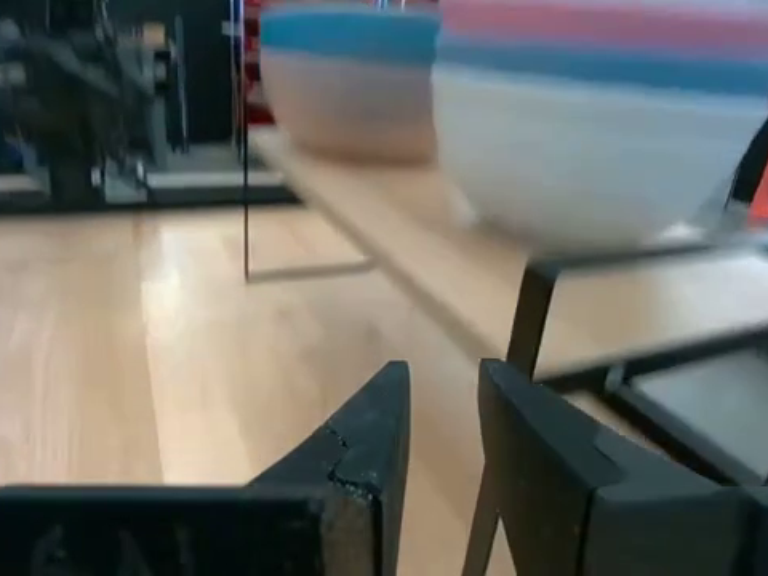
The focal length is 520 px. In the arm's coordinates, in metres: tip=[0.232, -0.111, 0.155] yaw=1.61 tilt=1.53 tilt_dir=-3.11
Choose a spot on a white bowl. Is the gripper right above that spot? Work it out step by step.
White bowl: pixel (583, 165)
Spot straight below the gripper: below the image
Offset right in the image ~ 0.061 m
Offset up in the image ~ 0.113 m
Image right, in the arm's axes = (cos(yaw), sin(yaw)) = (cos(1.61), sin(1.61)) = (-0.039, 0.999)
Image up, in the arm's axes = (-sin(yaw), cos(yaw)) = (-0.999, -0.039)
Move = offset right * image right + offset up * image up = 0.061 * (-0.039, 0.999) + 0.113 * (-0.999, -0.039) = (-0.115, 0.057) m
Goal = tip + move = (0.232, -0.111) + (-0.115, 0.057) = (0.117, -0.054) m
Distance to move = sqrt((-0.115)**2 + 0.057**2) = 0.128 m
Lined up (within 0.02 m)? 0.128 >= 0.02, so no
